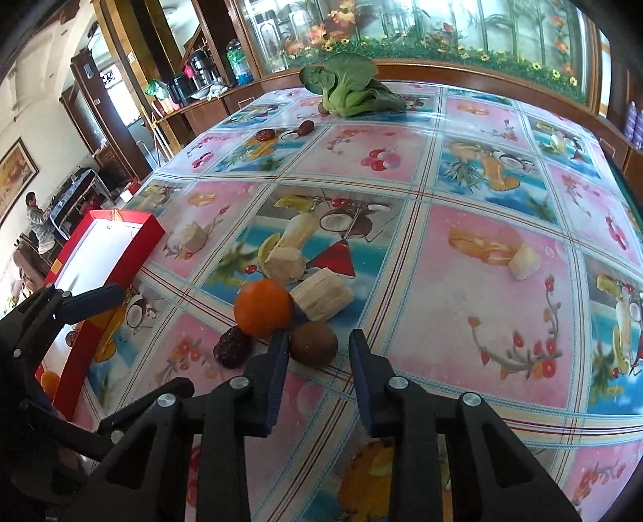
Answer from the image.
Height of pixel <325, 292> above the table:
0.9 in
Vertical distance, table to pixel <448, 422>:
1.7 in
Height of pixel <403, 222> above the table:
0.0 in
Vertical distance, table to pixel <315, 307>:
0.8 in
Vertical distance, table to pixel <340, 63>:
3.3 in
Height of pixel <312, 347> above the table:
0.8 in
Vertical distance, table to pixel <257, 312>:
1.1 in
